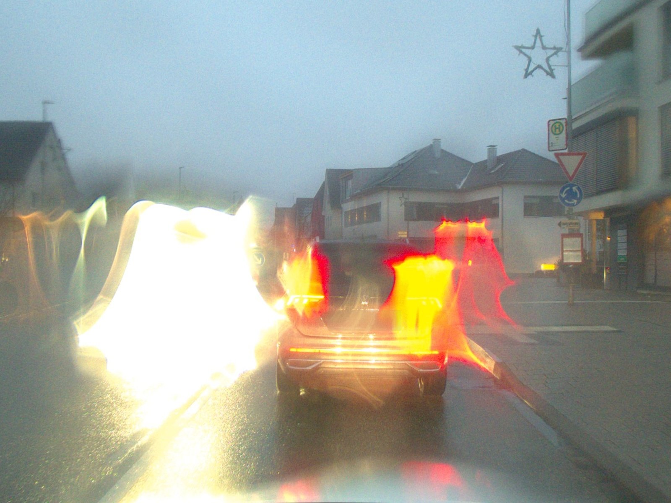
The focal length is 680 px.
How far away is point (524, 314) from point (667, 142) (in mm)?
10861

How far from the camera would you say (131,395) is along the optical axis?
22.5 ft

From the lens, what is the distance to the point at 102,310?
49.7 feet

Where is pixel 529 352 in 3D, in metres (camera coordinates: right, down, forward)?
(2.65, 1.31, 9.25)

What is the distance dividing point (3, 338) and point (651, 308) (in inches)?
505

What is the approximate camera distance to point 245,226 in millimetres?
19410

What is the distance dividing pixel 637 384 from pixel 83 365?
21.6ft

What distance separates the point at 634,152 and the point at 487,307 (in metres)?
10.6

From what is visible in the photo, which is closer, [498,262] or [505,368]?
[505,368]

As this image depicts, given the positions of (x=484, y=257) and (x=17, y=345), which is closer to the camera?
(x=17, y=345)

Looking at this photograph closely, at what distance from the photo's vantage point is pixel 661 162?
22.1 metres

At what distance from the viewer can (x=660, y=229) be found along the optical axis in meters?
22.5

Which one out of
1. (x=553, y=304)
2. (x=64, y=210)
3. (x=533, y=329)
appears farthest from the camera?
(x=64, y=210)

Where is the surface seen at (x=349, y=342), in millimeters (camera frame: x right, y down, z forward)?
(128, 821, 6445)

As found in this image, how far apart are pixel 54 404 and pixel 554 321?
9272 mm

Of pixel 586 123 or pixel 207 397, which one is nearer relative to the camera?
pixel 207 397

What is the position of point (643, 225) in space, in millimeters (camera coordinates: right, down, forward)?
(10602, -855, 23396)

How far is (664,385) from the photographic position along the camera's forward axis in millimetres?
7312

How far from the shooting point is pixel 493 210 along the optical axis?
195 ft

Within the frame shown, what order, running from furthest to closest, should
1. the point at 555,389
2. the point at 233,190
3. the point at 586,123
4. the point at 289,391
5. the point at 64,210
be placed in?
the point at 64,210, the point at 586,123, the point at 233,190, the point at 555,389, the point at 289,391

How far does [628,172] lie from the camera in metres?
23.3

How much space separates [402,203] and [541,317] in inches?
1990

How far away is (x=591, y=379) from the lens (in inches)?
306
